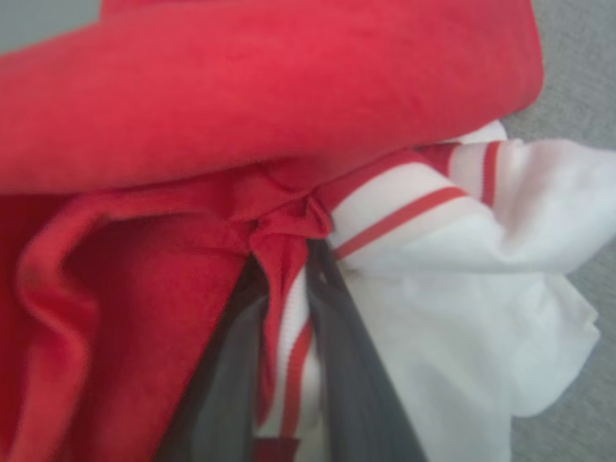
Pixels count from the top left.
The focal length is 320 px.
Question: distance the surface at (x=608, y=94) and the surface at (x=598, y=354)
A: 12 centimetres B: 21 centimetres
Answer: A

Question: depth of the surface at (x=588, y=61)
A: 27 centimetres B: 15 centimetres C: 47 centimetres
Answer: B

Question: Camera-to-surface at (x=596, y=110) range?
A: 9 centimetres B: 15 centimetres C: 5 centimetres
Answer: B

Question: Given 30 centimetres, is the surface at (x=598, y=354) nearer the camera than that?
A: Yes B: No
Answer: A

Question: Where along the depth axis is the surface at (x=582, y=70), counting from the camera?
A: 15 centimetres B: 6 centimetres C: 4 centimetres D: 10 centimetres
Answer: A

